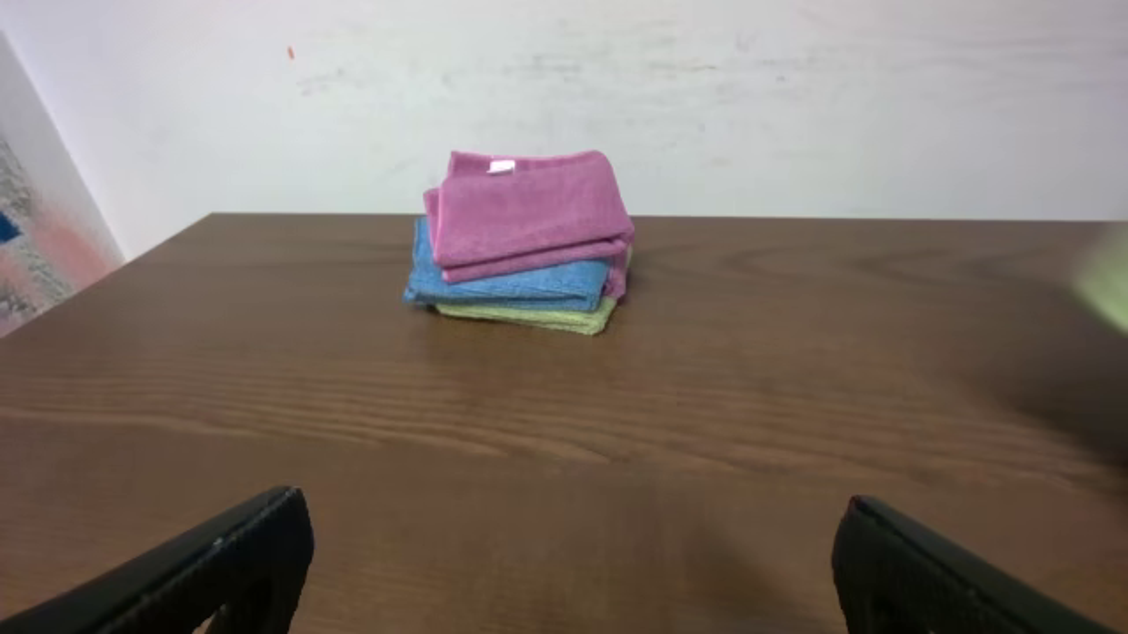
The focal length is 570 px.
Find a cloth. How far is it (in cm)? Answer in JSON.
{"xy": [534, 217], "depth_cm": 41.6}
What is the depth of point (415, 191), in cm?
67.5
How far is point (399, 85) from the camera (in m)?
0.615
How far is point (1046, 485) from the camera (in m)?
0.293
